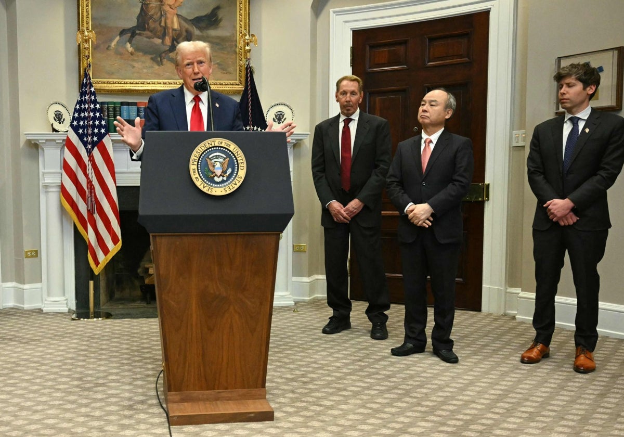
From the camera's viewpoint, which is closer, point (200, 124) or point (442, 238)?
point (200, 124)

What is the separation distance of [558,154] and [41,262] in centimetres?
418

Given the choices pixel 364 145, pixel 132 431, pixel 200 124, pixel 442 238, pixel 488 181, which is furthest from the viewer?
pixel 488 181

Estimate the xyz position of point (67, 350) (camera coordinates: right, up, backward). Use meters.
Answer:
(-1.51, -0.81, -3.98)

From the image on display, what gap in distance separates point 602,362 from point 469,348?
0.76 metres

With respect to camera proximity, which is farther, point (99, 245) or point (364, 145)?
point (99, 245)

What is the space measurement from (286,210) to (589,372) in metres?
2.05

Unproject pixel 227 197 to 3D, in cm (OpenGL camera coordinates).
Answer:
(-33, 8, -249)

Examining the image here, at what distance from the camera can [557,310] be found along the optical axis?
4.69m

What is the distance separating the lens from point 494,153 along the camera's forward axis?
17.0 ft

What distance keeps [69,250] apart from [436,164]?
3265mm

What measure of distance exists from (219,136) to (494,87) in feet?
10.7

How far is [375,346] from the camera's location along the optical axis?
4.07 metres

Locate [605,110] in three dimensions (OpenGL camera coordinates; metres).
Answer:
(2.01, 0.74, -4.43)

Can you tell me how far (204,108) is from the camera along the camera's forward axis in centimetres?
309

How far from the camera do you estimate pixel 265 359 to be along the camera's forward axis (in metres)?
2.68

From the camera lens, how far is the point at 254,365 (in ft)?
8.77

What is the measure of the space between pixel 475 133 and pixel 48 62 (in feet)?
11.8

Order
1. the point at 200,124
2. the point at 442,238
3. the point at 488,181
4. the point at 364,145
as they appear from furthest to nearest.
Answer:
1. the point at 488,181
2. the point at 364,145
3. the point at 442,238
4. the point at 200,124

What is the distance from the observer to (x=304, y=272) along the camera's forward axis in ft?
19.1

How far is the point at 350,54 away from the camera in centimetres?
577

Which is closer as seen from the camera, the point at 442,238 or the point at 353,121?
the point at 442,238

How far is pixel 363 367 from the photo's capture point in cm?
356
